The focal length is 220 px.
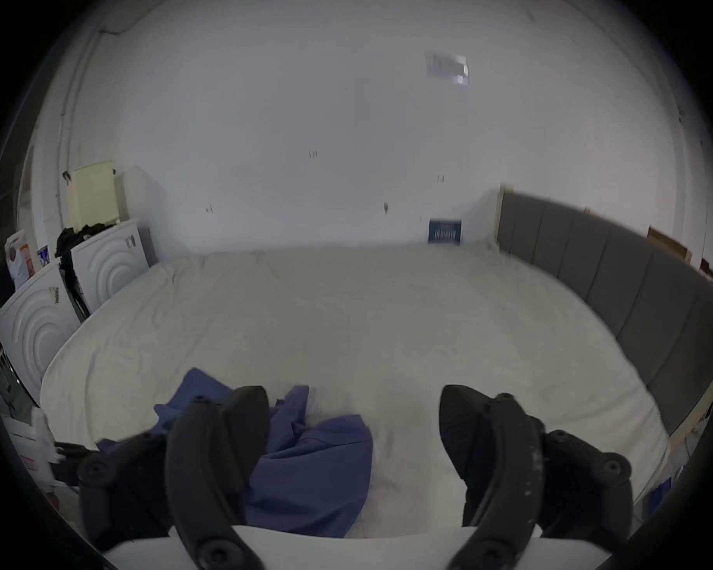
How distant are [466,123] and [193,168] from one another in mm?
1485

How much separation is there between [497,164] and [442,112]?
1.272 feet

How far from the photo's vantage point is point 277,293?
2.081 feet

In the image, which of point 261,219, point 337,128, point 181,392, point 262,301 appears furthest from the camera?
point 261,219

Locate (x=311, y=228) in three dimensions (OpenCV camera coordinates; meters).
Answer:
(-0.232, -0.291, 1.087)

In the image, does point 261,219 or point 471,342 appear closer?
point 471,342

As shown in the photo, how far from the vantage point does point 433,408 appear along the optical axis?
0.296m

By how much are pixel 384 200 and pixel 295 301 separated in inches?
27.33

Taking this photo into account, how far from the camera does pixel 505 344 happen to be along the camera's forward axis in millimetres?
390

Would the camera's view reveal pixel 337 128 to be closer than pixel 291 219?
Yes

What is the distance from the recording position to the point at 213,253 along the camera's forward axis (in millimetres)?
1056

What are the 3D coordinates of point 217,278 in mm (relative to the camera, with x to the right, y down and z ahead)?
(-546, -29, 759)

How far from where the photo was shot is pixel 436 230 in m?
1.073

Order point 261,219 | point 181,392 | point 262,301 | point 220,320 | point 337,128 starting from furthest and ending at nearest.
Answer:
point 261,219 → point 337,128 → point 262,301 → point 220,320 → point 181,392

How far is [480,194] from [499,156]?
248mm

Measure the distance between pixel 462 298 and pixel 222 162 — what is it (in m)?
1.273

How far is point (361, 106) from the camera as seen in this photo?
0.814 m

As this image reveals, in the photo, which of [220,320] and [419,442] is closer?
[419,442]

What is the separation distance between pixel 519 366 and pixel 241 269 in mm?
956

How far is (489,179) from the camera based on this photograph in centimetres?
93.0

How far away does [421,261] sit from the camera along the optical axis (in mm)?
821

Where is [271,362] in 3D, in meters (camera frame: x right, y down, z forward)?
(-0.165, 0.151, 0.392)

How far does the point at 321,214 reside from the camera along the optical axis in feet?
3.463
